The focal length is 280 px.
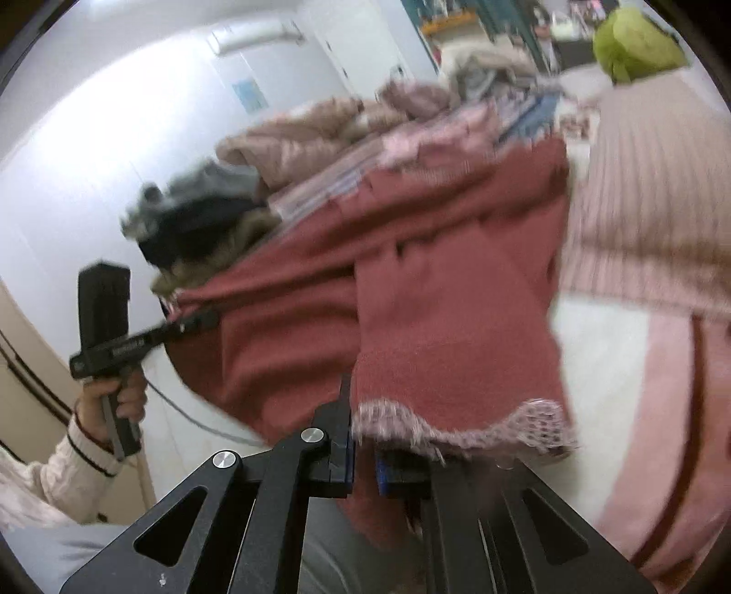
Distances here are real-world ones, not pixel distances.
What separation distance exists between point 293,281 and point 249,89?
3.098m

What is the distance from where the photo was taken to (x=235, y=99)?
2.017 metres

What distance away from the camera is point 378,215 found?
247 millimetres

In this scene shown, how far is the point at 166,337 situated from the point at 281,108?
10.353 ft

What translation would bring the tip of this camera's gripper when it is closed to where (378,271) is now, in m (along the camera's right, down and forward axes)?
(0.012, -0.066, 0.081)

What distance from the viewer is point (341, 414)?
89 millimetres

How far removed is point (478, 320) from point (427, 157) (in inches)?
14.69

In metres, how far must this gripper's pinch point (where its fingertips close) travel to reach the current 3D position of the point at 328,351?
0.061

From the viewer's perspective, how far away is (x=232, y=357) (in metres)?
0.234

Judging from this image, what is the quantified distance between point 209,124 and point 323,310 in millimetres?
2811

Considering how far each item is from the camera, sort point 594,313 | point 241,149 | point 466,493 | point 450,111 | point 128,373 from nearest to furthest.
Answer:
1. point 466,493
2. point 594,313
3. point 128,373
4. point 241,149
5. point 450,111

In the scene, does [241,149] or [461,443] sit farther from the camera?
[241,149]

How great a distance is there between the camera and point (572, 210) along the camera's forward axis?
0.167 m

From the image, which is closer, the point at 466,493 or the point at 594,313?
the point at 466,493

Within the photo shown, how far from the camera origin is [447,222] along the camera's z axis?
0.710 ft

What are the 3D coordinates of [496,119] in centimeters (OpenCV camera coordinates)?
(25.0, -35.3, 38.8)

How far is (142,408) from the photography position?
239 mm

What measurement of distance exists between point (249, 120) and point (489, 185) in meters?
2.939

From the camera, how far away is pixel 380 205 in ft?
0.807

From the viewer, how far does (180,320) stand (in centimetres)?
23.5

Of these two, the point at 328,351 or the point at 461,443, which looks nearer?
the point at 461,443

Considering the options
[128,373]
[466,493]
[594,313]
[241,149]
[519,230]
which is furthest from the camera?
[241,149]

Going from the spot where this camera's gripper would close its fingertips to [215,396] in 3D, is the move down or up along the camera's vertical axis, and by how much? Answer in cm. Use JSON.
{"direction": "down", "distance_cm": 4.8}

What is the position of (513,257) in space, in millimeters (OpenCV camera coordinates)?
(101, -36, 166)

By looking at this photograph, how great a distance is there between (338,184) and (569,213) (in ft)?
1.679

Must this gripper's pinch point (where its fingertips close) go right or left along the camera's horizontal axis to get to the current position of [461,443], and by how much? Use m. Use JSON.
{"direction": "right", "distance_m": 0.026}

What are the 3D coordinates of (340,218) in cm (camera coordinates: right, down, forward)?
(-2.0, -8.9, 26.1)
